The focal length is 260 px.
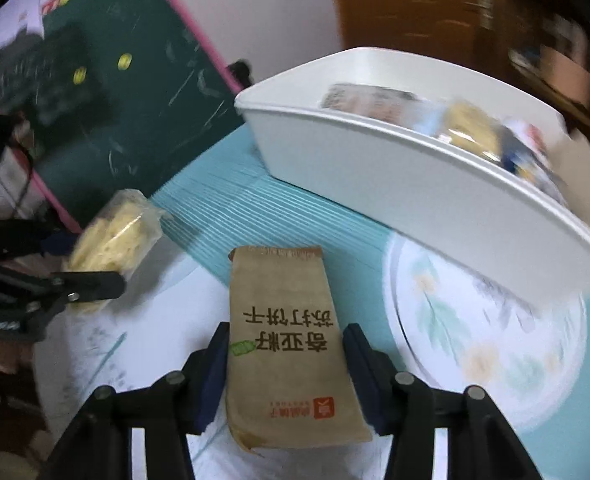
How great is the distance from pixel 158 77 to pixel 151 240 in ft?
1.637

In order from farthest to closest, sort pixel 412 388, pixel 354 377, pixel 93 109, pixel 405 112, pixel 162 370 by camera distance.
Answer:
1. pixel 93 109
2. pixel 405 112
3. pixel 162 370
4. pixel 354 377
5. pixel 412 388

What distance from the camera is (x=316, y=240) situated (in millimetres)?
189

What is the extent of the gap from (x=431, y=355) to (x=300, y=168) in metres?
0.164

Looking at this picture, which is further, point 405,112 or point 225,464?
point 405,112

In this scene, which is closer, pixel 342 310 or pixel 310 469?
pixel 310 469

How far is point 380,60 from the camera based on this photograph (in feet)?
0.902

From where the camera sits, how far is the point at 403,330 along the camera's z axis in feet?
0.450

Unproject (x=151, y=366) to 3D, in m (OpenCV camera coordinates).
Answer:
(-0.102, 0.088, 0.145)

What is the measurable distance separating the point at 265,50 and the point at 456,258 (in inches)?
42.39

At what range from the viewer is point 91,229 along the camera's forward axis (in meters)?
0.131

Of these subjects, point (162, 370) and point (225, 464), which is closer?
point (225, 464)

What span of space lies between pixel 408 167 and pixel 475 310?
101 mm

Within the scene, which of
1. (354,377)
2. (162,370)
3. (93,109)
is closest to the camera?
(354,377)

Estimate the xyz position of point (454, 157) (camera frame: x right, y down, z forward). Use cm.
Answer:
(7.8, -4.1, 10.3)

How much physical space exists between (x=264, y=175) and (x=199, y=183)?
0.077 metres

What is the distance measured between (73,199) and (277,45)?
0.981m

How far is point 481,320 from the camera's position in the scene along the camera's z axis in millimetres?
128

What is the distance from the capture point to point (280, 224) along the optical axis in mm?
205

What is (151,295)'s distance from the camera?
184 mm

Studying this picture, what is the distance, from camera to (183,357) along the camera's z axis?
147mm

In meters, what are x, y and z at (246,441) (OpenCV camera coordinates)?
(-0.016, 0.068, 0.066)

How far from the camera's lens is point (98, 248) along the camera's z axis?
4.88 inches
